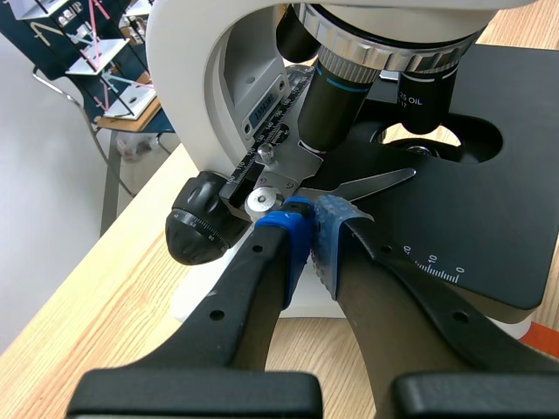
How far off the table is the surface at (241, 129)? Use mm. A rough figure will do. 185
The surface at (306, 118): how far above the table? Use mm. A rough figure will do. 218
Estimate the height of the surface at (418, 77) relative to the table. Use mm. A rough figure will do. 224
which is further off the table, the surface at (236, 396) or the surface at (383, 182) surface at (236, 396)
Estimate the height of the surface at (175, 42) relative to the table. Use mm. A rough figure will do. 242
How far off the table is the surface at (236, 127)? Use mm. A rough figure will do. 189
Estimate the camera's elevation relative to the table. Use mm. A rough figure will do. 312
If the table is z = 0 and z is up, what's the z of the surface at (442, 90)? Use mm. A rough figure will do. 216
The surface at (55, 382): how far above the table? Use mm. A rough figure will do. 0
